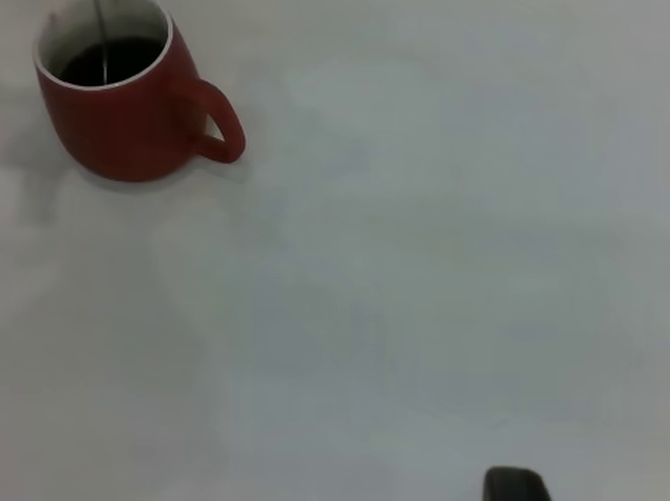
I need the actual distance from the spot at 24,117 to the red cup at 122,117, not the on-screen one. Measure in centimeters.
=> 12.3cm
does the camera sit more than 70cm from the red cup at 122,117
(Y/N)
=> N
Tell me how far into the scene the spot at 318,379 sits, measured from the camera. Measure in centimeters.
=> 50.7cm
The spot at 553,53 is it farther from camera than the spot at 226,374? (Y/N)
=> Y
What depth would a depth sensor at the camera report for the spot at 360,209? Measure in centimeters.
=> 56.9cm
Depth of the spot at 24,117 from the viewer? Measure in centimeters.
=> 61.1cm
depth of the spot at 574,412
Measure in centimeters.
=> 49.4cm
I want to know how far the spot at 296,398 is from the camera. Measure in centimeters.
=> 50.1cm
